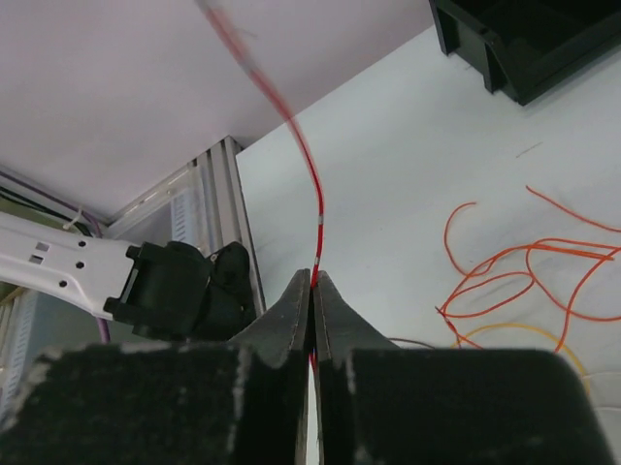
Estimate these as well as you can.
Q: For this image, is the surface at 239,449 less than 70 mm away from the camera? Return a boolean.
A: True
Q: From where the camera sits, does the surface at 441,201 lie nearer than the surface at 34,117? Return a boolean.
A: True
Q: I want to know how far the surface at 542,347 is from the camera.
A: 285 mm.
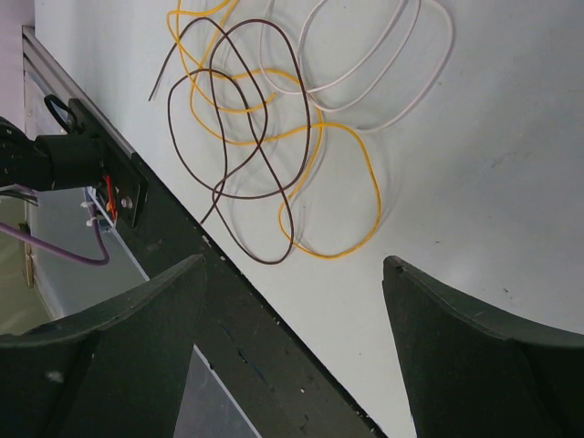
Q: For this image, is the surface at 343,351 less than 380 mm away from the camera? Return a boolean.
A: True
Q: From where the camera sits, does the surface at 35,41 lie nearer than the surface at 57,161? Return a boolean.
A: False
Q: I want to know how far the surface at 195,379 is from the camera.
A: 396 mm.
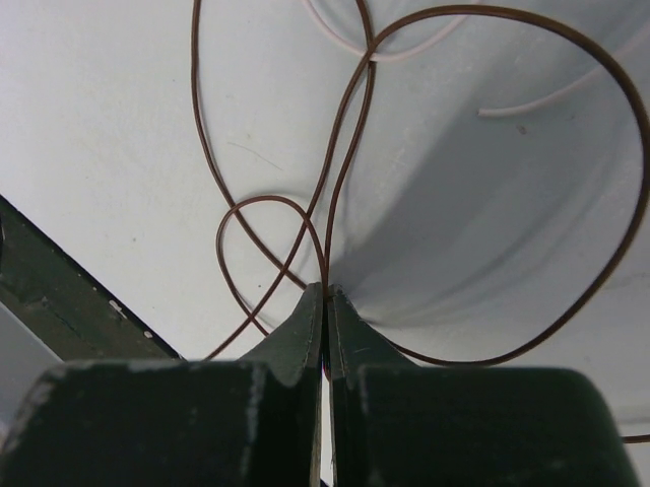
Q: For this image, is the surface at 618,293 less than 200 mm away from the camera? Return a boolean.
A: True
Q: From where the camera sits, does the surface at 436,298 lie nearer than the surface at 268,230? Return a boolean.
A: True
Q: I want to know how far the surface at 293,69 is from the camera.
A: 121 mm.
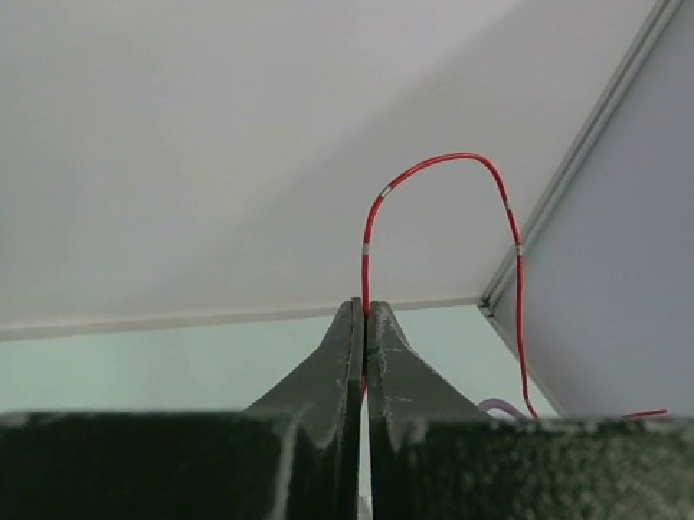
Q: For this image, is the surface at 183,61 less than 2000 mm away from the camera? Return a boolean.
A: True
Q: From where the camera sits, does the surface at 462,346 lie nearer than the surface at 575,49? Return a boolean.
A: False
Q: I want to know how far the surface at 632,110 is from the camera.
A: 924 mm.
